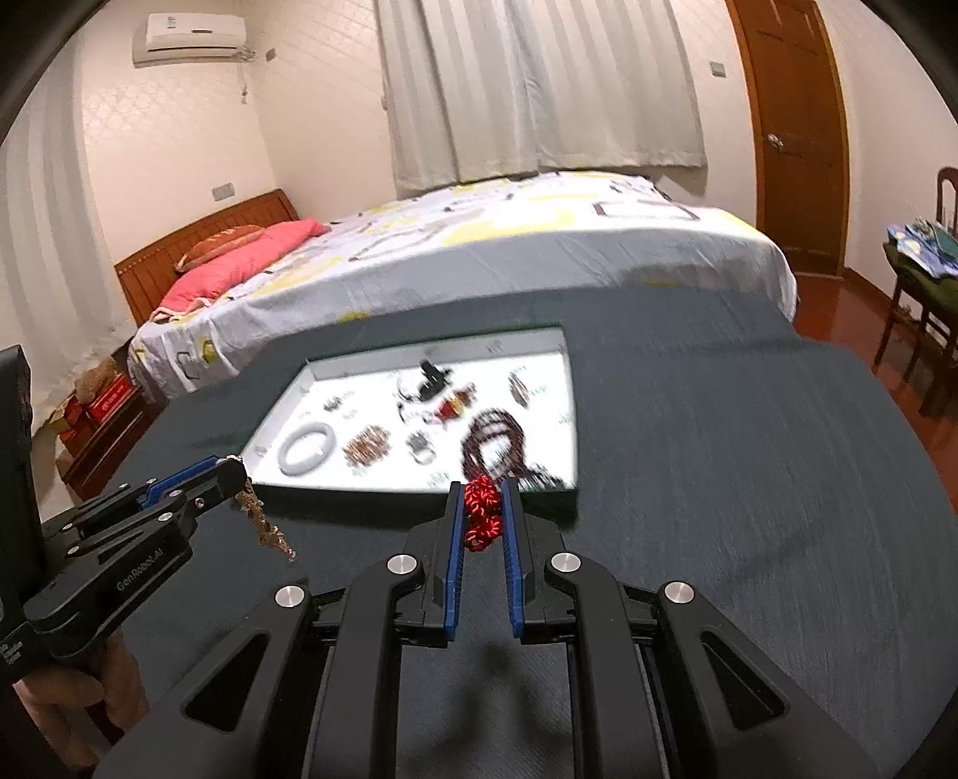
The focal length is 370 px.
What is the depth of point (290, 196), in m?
1.913
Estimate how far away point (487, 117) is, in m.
1.449
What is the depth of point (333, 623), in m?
0.063
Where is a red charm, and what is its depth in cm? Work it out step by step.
Pixel: (484, 507)
Edge pixels: (483, 475), (483, 549)
Apparent size = 549 - 475 = 74 px
True size ~ 2.5 cm
Distance from the camera = focal length * true size / apparent size = 370 * 2.5 / 74 = 12.5 cm
